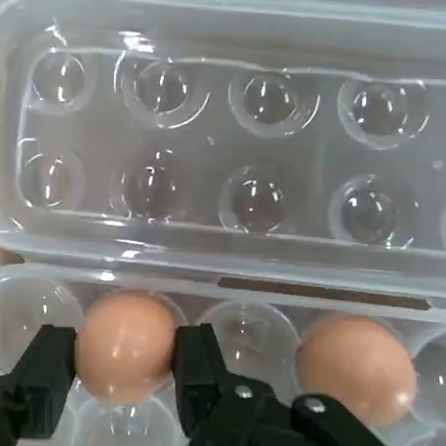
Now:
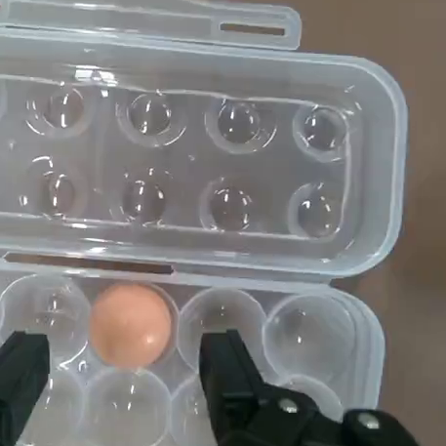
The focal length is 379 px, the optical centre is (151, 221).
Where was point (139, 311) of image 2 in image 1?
[383, 356]
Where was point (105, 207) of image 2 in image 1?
[321, 222]
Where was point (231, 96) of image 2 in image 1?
out of view
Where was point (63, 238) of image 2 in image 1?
[273, 259]
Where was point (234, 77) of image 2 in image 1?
out of view
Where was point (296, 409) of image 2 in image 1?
on the gripper
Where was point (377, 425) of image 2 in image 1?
on the gripper
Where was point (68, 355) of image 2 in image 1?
hidden
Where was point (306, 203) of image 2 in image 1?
out of view
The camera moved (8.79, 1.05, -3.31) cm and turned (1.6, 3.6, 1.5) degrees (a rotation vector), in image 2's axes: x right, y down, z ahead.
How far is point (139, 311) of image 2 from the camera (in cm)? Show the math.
Same point in image 1: (383, 356)
Lens distortion: small
With the camera's turn undone = (383, 356) rotated by (-1.6, -3.6, -1.5) degrees = (357, 357)
Parallax in x = 357 - 139 = 218 px
Pixels from centre = 357 - 151 = 206 px
Depth = (focal length × move right - pixels from centre × move ahead) / parallax = (379 × 8.79 - 206 × (-3.31)) / 218 = (3331.41 - (-681.86)) / 218 = 4013.27 / 218 = 18.4 cm
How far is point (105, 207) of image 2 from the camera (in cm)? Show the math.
Same point in image 1: (321, 222)
Lens distortion: small
With the camera's turn undone = (321, 222) rotated by (-1.6, -3.6, -1.5) degrees = (293, 228)
Parallax in x = 293 - 105 = 188 px
Pixels from centre = 293 - 151 = 142 px
Depth = (focal length × move right - pixels from centre × move ahead) / parallax = (379 × 8.79 - 142 × (-3.31)) / 188 = (3331.41 - (-470.02)) / 188 = 3801.43 / 188 = 20.2 cm
